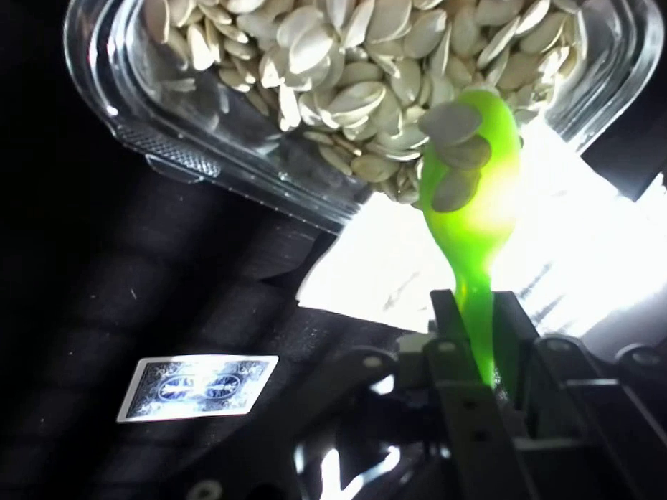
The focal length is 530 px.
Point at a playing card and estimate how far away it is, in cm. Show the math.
Position in the image: (199, 388)
Endpoints: (127, 391), (267, 382)
Apparent size = sqrt((267 - 127)^2 + (391 - 382)^2) = 140 px
Physical size: about 9.4 cm
Depth = focal length * physical size / apparent size = 530 * 9.4 / 140 = 35.6 cm
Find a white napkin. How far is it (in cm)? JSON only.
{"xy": [367, 272], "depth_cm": 32.4}
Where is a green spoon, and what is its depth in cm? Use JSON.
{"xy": [470, 240], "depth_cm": 14.4}
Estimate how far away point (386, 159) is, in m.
0.23
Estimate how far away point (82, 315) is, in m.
0.28
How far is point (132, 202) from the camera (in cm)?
24.2
